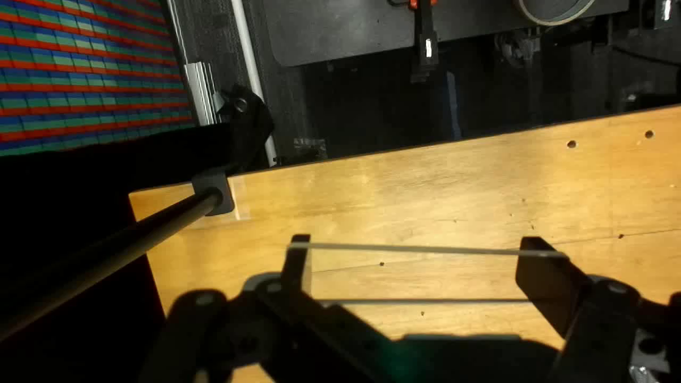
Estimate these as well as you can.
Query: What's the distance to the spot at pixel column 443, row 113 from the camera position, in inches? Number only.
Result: 53.3
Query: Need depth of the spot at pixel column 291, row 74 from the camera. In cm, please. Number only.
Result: 138.1
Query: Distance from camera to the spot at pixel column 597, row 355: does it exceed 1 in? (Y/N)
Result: Y.
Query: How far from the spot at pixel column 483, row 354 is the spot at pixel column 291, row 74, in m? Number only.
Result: 1.386
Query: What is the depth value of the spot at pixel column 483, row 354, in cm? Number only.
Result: 9.0
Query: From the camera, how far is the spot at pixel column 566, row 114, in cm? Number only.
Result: 131.7
